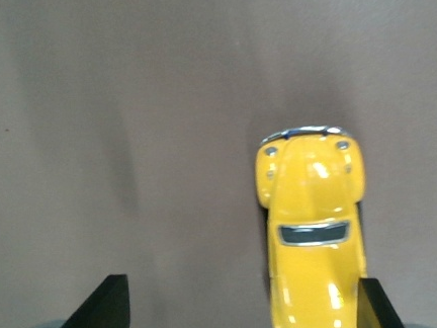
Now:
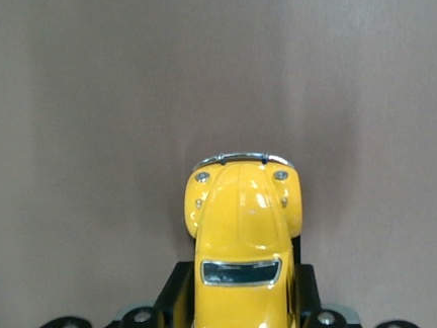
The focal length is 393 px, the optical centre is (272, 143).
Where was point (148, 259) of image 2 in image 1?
[238, 316]
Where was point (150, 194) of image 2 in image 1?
[231, 261]
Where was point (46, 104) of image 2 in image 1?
[129, 198]
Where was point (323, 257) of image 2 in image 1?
[393, 293]
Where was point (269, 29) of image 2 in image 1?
[314, 101]
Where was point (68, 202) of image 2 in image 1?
[162, 278]
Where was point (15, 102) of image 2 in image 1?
[103, 200]
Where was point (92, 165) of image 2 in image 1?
[178, 243]
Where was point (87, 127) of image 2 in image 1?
[168, 211]
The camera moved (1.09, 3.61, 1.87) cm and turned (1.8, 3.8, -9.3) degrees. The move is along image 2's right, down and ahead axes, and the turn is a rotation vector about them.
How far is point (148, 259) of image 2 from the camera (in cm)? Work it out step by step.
Match in image 1: (238, 316)
Lens distortion: small
Without the rotation = (238, 316) rotated by (-1.8, -3.8, 9.3) degrees = (182, 323)
Disparity in y = 323 - 259 = 64 px
Pixels from centre = 323 - 143 = 180 px
Depth = (focal length × move down - pixels from centre × move ahead) / disparity = (393 × 3.61 - 180 × 1.87) / 64 = (1418.73 - 336.6) / 64 = 1082.13 / 64 = 16.9 cm
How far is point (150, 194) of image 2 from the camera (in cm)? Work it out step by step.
Match in image 1: (231, 261)
Lens distortion: small
Without the rotation = (231, 261) rotated by (-1.8, -3.8, 9.3) degrees = (184, 265)
Disparity in y = 265 - 194 = 71 px
Pixels from centre = 265 - 143 = 122 px
Depth = (focal length × move down - pixels from centre × move ahead) / disparity = (393 × 3.61 - 122 × 1.87) / 71 = (1418.73 - 228.14) / 71 = 1190.59 / 71 = 16.8 cm
